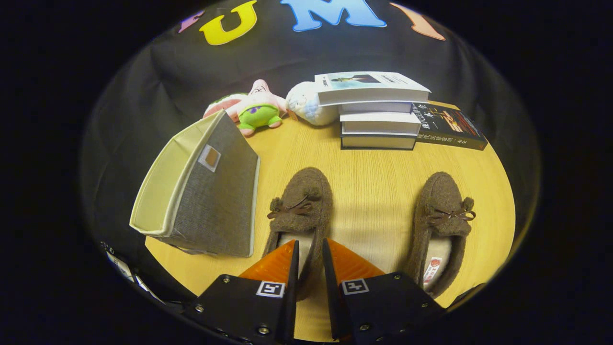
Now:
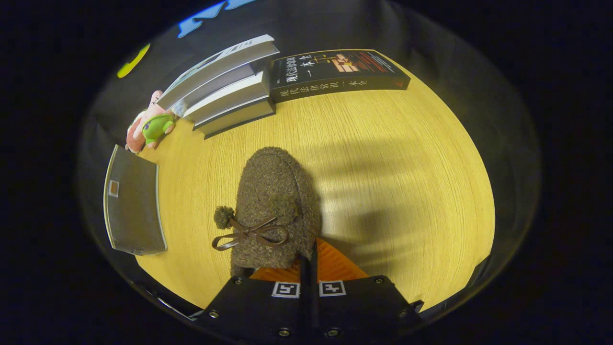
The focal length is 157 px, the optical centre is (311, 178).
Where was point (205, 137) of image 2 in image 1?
[342, 147]
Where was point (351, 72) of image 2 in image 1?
[459, 132]
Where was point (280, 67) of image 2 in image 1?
hidden
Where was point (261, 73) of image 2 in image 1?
[412, 113]
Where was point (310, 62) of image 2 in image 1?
[429, 113]
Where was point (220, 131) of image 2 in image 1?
[362, 147]
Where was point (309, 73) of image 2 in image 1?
[435, 125]
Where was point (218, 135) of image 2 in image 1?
[360, 151]
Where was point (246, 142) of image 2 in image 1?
[394, 166]
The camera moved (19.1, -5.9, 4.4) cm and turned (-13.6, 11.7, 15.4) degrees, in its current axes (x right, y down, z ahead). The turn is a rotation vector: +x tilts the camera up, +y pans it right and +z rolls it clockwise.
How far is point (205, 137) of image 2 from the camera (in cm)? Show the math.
Same point in image 1: (342, 147)
Lens distortion: too large to triangulate
Depth ≈ 26.4 cm
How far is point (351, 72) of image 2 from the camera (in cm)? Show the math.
Same point in image 1: (459, 132)
Lens distortion: too large to triangulate
Depth ≈ 21.5 cm
